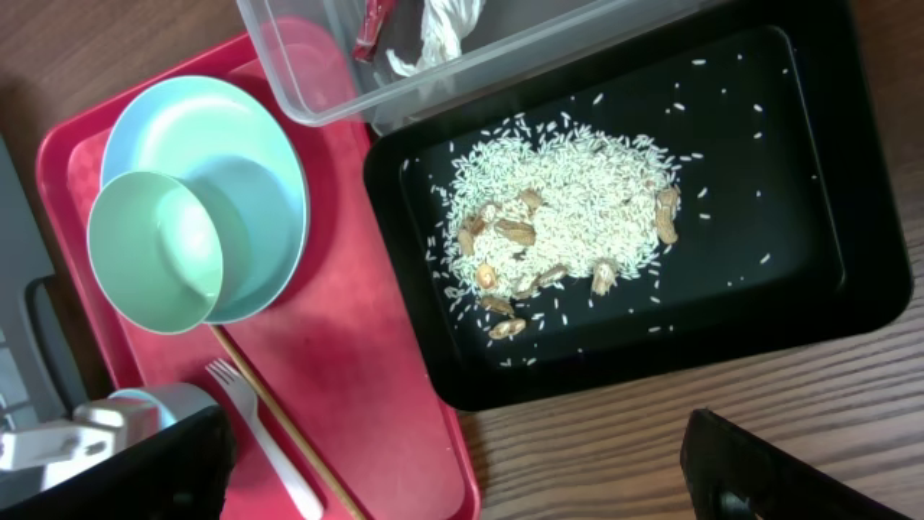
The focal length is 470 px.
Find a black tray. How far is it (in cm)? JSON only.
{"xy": [829, 289], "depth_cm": 28.0}
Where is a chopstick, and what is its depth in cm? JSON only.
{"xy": [220, 332], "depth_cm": 38.4}
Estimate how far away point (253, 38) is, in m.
0.232
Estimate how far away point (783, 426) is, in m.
0.300
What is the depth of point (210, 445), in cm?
8.6
